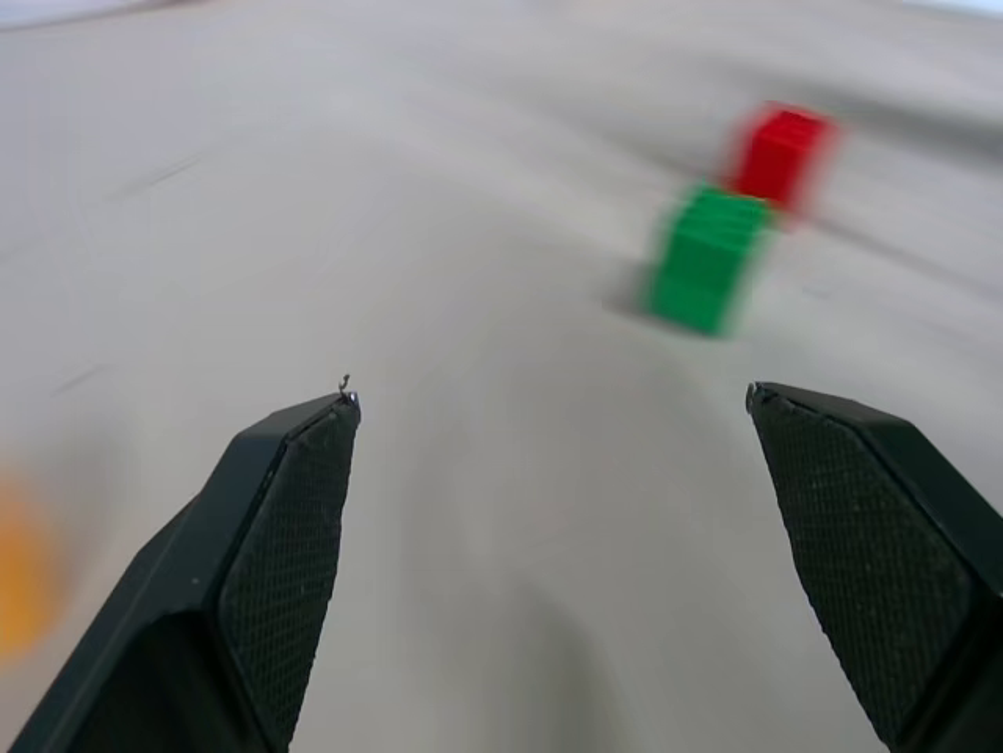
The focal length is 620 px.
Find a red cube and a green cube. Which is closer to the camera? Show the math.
Red cube: at (785, 145), depth ≈ 25.4 cm
Green cube: at (712, 239), depth ≈ 20.7 cm
Compare the depths: 20.7 < 25.4
Answer: green cube
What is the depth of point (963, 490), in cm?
6.5
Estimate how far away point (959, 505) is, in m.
0.06
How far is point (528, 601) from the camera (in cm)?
14.2
